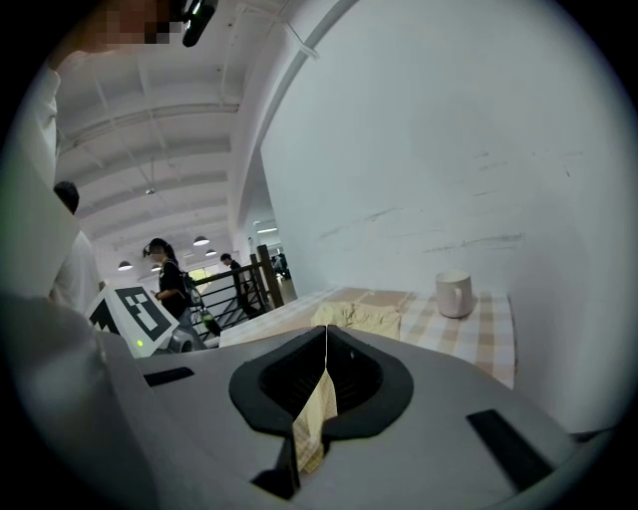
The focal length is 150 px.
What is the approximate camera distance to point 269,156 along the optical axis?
3.751 feet

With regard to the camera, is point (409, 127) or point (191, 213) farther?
point (191, 213)

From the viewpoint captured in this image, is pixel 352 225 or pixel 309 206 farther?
pixel 309 206

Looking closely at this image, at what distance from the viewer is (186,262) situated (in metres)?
4.084

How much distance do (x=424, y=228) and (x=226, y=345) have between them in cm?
72.6

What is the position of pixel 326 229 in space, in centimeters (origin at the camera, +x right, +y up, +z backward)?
(1.4, 12.1, -75.8)

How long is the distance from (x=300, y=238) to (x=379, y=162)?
2.281 feet

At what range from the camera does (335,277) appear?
2.604 feet

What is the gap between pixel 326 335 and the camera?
0.099 meters

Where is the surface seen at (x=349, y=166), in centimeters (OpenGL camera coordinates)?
(10.1, 34.1, -54.1)

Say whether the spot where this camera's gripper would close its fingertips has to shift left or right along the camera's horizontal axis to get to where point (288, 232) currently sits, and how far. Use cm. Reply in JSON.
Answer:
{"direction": "left", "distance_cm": 26.5}

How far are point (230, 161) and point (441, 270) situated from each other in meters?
4.047

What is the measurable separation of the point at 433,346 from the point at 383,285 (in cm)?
34.0

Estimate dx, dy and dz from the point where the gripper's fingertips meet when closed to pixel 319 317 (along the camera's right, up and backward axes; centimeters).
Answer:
(-0.7, -16.1, -37.4)

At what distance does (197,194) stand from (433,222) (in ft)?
18.080

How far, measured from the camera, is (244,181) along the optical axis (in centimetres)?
189.8

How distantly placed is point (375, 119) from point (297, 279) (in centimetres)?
114.4

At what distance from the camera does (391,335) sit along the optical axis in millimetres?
294

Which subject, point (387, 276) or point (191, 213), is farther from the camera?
point (191, 213)

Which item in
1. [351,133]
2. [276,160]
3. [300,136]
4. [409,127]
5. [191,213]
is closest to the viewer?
[409,127]

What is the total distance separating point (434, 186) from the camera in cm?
33.2

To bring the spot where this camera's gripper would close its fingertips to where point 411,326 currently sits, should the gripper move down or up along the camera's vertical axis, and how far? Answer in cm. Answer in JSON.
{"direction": "down", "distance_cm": 11.5}

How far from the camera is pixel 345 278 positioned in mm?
728

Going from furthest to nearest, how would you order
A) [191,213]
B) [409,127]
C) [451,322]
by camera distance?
[191,213] → [409,127] → [451,322]

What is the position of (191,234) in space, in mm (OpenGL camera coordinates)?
(-4477, 641, -4143)

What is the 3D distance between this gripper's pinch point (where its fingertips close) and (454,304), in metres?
0.326

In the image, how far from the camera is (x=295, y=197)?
93.6 centimetres
